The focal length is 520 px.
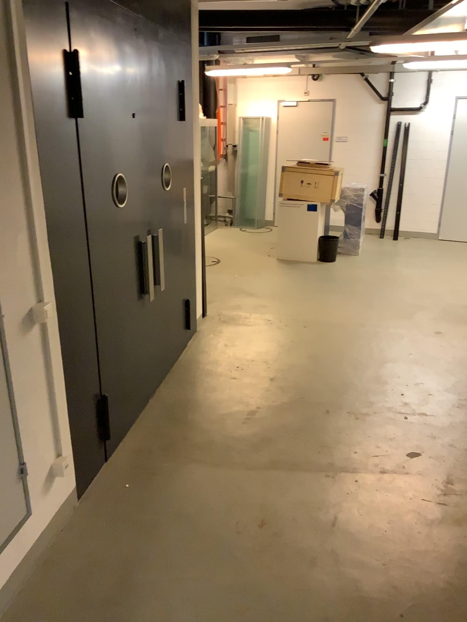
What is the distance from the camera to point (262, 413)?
3629mm

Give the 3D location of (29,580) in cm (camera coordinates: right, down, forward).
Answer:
(-89, 121, 226)

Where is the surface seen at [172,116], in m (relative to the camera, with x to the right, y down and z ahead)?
(-0.45, -1.42, 3.91)

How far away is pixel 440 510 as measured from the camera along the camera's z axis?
2.71 meters

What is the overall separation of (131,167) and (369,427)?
2.28 m

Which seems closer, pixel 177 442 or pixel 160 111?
pixel 177 442

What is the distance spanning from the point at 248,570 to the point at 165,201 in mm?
2619

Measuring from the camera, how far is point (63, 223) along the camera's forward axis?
7.90 ft

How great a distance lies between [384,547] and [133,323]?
1957mm

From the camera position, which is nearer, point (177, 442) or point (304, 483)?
point (304, 483)

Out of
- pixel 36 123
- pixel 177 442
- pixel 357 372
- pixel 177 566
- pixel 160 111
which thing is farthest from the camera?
pixel 357 372

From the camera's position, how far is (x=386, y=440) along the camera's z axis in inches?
130

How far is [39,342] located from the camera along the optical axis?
7.41ft

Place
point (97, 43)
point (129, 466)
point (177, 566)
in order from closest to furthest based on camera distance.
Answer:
point (177, 566) → point (97, 43) → point (129, 466)

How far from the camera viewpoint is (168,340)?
426cm

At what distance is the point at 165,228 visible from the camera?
13.1ft

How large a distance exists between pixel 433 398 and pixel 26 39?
11.1 feet

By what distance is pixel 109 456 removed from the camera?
3117 mm

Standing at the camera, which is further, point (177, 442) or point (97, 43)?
point (177, 442)

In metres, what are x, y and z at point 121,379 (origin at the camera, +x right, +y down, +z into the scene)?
(-0.70, 0.47, 3.29)

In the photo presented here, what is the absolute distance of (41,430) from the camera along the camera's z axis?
7.67 ft

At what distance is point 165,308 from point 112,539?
6.42 feet

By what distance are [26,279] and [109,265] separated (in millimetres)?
886
